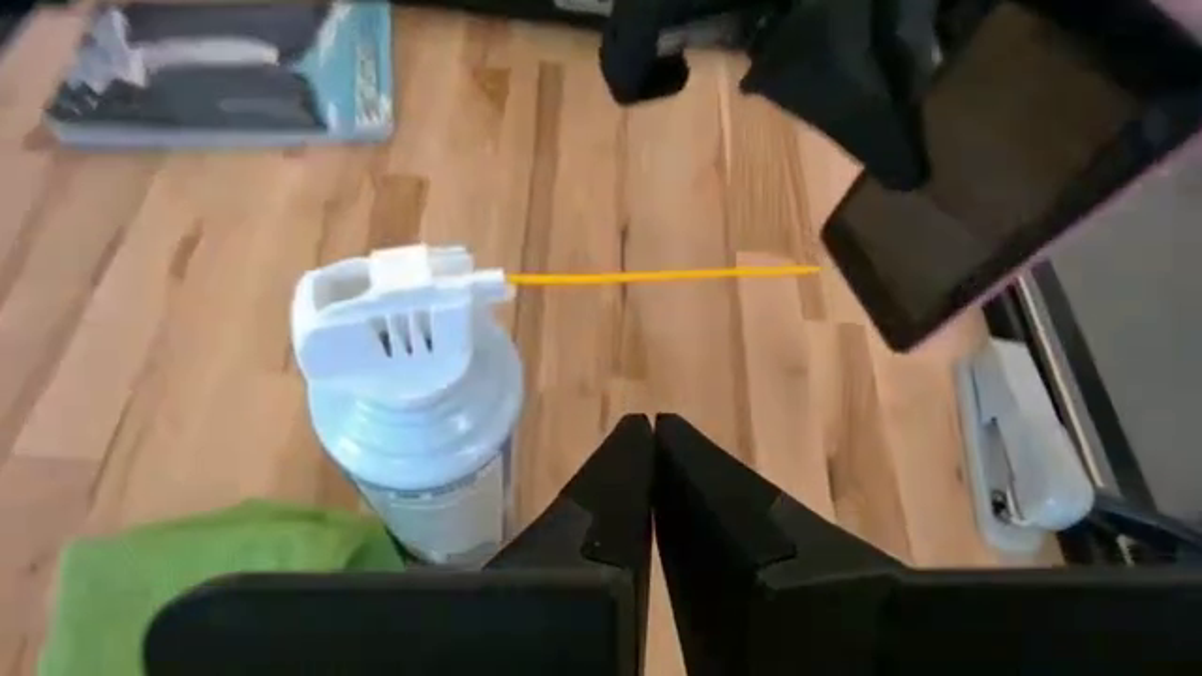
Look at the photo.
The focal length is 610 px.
If a person has spotted the thin yellow straw, is looking rightward in the picture the right advice for finding the grey stapler?
Yes
To keep a napkin apart from the grey stapler, which side of the photo, right or left, should it be placed on?
Left
Rotating the picture 90 degrees counterclockwise, which would sit farther right, the thin yellow straw or the grey stapler?
The grey stapler
If the photo is cropped starting at the lower edge, would the thin yellow straw be removed before the grey stapler?
No
